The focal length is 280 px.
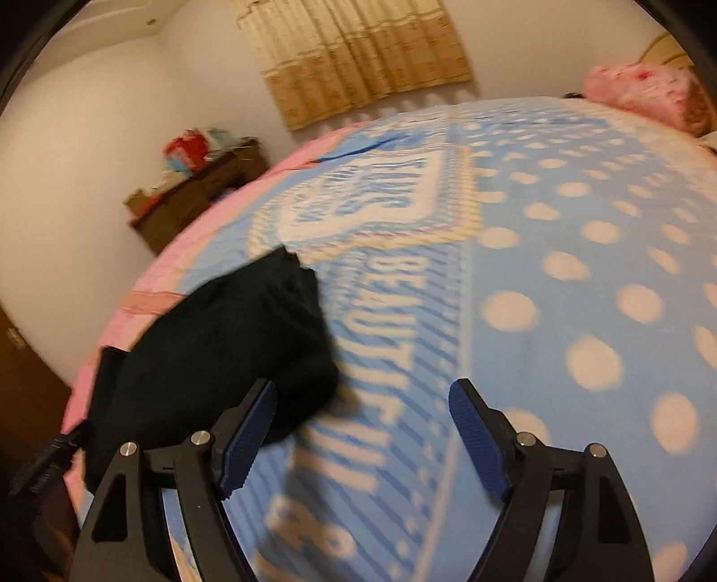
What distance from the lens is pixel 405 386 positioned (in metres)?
0.132

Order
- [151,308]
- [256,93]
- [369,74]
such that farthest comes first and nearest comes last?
[256,93] > [369,74] > [151,308]

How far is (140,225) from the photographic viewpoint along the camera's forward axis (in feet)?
4.785

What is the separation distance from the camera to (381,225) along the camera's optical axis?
0.842ft

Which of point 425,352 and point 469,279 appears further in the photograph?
point 469,279

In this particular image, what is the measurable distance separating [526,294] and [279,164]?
2.859 ft

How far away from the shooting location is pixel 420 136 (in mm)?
479

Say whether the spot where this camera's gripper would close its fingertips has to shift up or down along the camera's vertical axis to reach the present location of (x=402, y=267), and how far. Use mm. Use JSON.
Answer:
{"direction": "up", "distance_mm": 67}

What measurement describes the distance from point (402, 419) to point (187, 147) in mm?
2536

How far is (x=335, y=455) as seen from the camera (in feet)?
0.380

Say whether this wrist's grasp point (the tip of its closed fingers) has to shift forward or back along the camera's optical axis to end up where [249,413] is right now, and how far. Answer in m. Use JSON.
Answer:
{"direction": "back", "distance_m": 0.044}

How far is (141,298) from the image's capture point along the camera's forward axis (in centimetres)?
34.7

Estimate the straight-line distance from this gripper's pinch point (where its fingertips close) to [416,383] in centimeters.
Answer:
2.6

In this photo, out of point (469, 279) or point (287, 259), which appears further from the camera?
point (287, 259)

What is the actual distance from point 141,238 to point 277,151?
4.503ft

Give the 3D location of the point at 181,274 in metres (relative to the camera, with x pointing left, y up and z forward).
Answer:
(0.273, 0.052, 0.354)

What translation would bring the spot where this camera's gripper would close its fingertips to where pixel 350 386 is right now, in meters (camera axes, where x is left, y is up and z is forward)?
(0.007, -0.005, 0.013)

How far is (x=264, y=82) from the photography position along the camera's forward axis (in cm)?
158.0

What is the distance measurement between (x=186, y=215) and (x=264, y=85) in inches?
50.87

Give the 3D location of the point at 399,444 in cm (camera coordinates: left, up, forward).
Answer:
(-1.7, -6.0, 11.1)

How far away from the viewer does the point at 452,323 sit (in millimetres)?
152

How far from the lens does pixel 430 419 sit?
0.114 metres

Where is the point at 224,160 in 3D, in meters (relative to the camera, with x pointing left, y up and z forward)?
(1.052, 1.144, 1.711)

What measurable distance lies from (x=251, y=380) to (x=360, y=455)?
0.202ft

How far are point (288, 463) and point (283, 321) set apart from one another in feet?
0.235

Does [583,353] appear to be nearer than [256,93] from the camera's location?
Yes

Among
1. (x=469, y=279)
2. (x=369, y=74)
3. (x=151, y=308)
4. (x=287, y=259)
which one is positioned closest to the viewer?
(x=469, y=279)
